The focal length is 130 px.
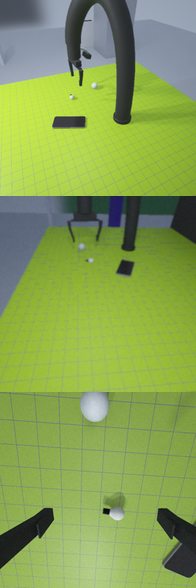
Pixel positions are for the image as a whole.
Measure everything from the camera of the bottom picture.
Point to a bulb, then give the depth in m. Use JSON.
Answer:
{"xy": [114, 512], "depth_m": 0.221}

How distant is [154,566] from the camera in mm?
280

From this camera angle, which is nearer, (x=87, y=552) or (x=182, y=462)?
(x=182, y=462)

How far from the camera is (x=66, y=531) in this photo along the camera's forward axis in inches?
10.28

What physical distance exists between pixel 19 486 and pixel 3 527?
9.7 centimetres

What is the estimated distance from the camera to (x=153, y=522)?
0.248 metres

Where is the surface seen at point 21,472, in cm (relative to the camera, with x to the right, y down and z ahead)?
(-13.2, -3.0, 22.9)

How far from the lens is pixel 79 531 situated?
0.854ft

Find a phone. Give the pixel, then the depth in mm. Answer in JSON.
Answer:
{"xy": [184, 557], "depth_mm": 260}

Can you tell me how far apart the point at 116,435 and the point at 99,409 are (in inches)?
2.02

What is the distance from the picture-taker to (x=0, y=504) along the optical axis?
24.9 cm

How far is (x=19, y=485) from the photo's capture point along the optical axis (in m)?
0.236

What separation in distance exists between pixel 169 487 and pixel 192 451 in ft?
0.224

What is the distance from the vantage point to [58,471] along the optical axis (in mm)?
226

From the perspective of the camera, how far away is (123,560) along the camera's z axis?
27.8 centimetres

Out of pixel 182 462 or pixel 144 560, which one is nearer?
pixel 182 462

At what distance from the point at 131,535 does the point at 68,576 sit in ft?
0.575

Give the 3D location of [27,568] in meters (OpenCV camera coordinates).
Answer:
(-0.159, 0.177, 0.294)

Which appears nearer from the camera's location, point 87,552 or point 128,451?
point 128,451

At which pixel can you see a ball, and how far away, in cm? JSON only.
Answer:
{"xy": [94, 405], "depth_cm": 15.9}
